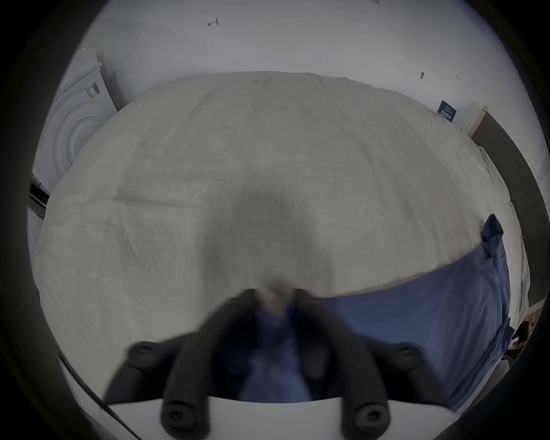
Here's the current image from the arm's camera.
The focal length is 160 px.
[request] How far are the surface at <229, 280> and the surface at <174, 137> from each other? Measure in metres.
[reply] That's roughly 0.229 meters.
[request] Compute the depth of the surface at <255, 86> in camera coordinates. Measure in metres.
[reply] About 0.319 meters from the camera.
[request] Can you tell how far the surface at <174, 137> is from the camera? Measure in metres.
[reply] That's 0.199 meters.
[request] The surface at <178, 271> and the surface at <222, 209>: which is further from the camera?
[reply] The surface at <222, 209> is more distant.
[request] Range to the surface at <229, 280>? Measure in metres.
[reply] Its depth is about 0.116 meters.
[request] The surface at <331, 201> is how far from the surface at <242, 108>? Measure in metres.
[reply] It's about 0.230 meters.
